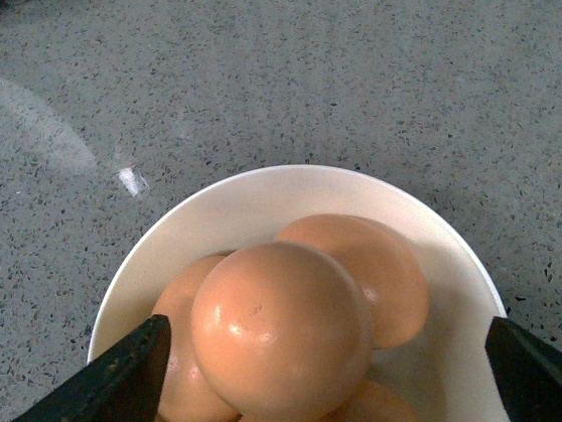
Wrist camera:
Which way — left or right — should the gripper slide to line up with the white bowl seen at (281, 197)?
left
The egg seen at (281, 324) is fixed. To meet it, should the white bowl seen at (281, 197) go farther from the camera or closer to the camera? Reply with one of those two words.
closer
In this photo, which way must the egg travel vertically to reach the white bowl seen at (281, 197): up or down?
up
